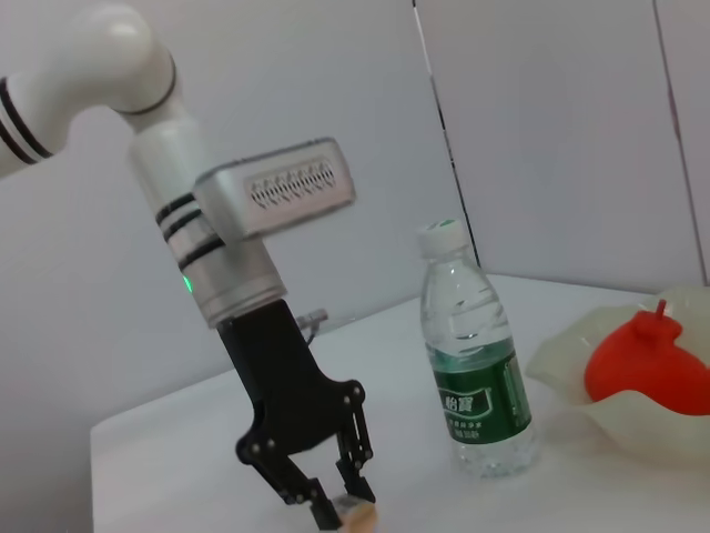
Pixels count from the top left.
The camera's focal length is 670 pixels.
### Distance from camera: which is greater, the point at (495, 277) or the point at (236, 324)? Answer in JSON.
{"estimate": "point at (495, 277)"}

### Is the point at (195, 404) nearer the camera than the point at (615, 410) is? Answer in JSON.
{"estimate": false}

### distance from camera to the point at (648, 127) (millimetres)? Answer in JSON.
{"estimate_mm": 682}

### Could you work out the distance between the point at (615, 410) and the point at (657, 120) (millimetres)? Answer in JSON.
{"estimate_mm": 374}

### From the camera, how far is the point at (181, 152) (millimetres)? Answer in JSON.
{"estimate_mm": 414}

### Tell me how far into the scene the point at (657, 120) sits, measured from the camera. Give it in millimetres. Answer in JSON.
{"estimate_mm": 670}

